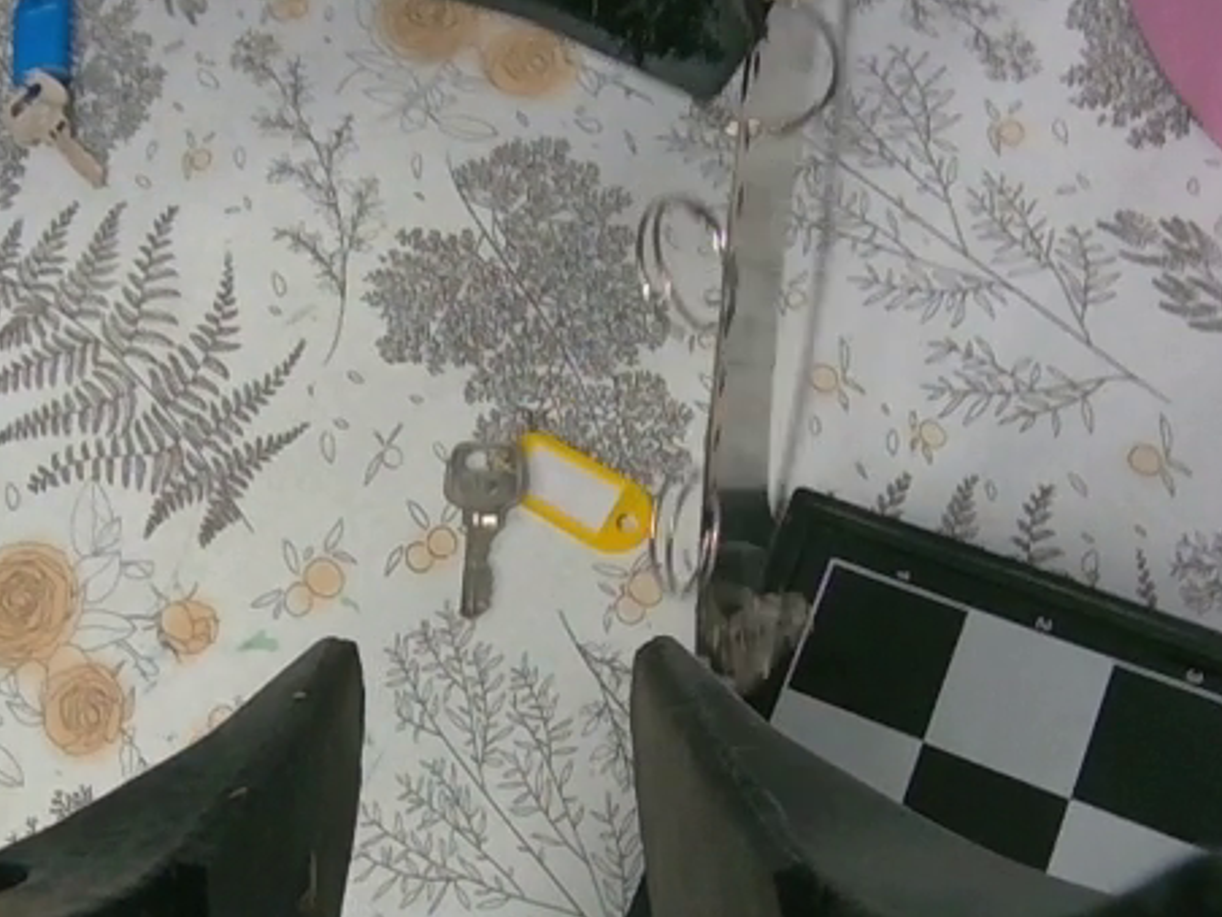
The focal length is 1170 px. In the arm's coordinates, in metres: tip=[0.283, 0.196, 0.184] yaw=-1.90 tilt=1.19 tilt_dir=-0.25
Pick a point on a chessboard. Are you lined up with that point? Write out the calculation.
Chessboard: at (1090, 734)
Where the gripper would land if lowered vertically: (618, 784)
Offset right in the picture ~ 0.116 m
Offset up in the picture ~ 0.008 m
Picture right, in the arm's axes = (cos(yaw), sin(yaw)) = (cos(-1.90), sin(-1.90)) = (-0.323, -0.946)
Picture up, in the arm's axes = (-sin(yaw), cos(yaw)) = (0.946, -0.323)
Move = offset right * picture right + offset up * picture up = 0.116 * (-0.323, -0.946) + 0.008 * (0.946, -0.323) = (-0.030, -0.112) m
Target = tip + move = (0.283, 0.196) + (-0.030, -0.112) = (0.253, 0.084) m
Length of the move = sqrt((-0.030)**2 + (-0.112)**2) = 0.116 m
Lined up (within 0.02 m)? 0.116 >= 0.02, so no
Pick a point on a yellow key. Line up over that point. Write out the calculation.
Yellow key: at (579, 499)
Where the gripper would land if lowered vertically: (618, 784)
Offset right in the picture ~ -0.009 m
Offset up in the picture ~ 0.081 m
Picture right, in the arm's axes = (cos(yaw), sin(yaw)) = (cos(-1.90), sin(-1.90)) = (-0.323, -0.946)
Picture up, in the arm's axes = (-sin(yaw), cos(yaw)) = (0.946, -0.323)
Move = offset right * picture right + offset up * picture up = -0.009 * (-0.323, -0.946) + 0.081 * (0.946, -0.323) = (0.080, -0.018) m
Target = tip + move = (0.283, 0.196) + (0.080, -0.018) = (0.363, 0.178) m
Length of the move = sqrt(0.080**2 + (-0.018)**2) = 0.082 m
Already lined up (within 0.02 m)? 0.082 >= 0.02, so no
